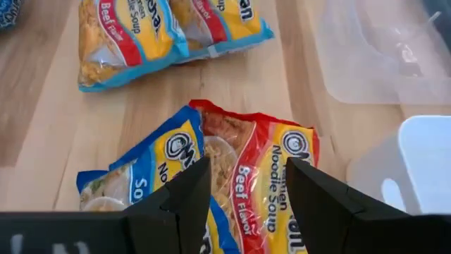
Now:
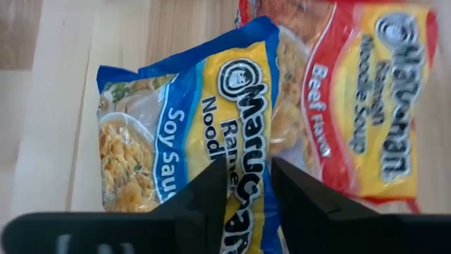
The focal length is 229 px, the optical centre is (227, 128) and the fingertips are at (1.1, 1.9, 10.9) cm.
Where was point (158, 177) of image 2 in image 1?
out of view
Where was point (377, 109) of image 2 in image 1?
[283, 198]
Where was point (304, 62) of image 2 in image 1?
[233, 163]
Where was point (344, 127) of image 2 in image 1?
[261, 212]
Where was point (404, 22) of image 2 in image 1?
[300, 137]
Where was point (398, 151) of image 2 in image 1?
[298, 230]
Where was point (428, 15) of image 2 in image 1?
[313, 133]
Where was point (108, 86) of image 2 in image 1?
[87, 184]
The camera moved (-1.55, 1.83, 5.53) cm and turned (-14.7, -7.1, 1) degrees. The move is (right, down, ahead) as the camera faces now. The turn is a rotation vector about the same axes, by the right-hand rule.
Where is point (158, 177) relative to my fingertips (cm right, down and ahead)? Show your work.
Same point in image 1: out of view, so can't triangulate
Estimated depth ≈ 11.3 cm
Right of the camera = (x - centre x) · depth / focal length = (158 - 227) · 11.3 / 229 = -3.4 cm
Down from the camera = (y - centre y) · depth / focal length = (177 - 128) · 11.3 / 229 = 2.4 cm
From the fingertips = (right, down, depth) - fingertips = (-3.4, 2.4, 11.3) - (1.1, 1.9, 10.9) = (-4.5, 0.5, 0.4) cm
Between the fingers? maybe
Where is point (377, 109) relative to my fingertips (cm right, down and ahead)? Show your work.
Same point in image 1: (283, 198)
Lens distortion: small
With the camera's turn undone = (283, 198) rotated by (14.7, 7.1, -1) degrees = (312, 137)
Shift in x = 312 - 377 = -65 px
Pixels from centre = 312 - 227 = 85 px
Depth = (focal length · move right - pixels from centre · move ahead) / shift = (229 · (-1.55) - 85 · 5.53) / (-65) = (-354.95 - 470.05) / (-65) = -825 / (-65) = 12.7 cm
Right of the camera ≈ 8.5 cm
Down from the camera ≈ -1.1 cm
From the fingertips = (right, down, depth) - fingertips = (8.5, -1.1, 12.7) - (1.1, 1.9, 10.9) = (7.4, -3.0, 1.8) cm
Between the fingers? no
